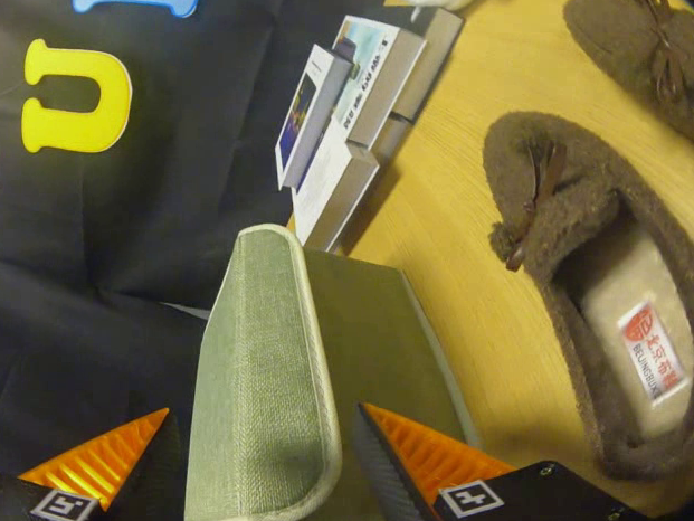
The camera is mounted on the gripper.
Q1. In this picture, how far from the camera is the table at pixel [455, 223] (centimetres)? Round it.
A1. 33 cm

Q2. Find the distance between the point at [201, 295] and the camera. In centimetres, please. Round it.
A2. 112 cm

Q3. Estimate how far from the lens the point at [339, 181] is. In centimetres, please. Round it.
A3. 41 cm

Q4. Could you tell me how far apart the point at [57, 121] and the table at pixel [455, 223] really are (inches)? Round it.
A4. 36 in

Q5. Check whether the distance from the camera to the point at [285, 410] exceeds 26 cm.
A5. No

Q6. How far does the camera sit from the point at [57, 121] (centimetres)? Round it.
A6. 63 cm

